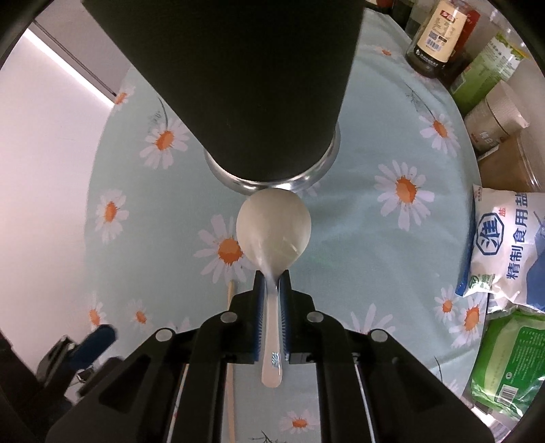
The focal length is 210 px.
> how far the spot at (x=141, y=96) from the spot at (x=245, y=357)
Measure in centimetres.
About 30.8 centimetres, straight-line.
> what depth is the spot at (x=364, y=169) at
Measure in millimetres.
157 millimetres, roughly.
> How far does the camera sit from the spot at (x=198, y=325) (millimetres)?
156 millimetres or so.
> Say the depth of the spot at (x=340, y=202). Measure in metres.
The depth is 0.156 metres.
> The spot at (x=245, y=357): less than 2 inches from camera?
nope
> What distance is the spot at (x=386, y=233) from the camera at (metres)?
Approximately 0.148 metres.
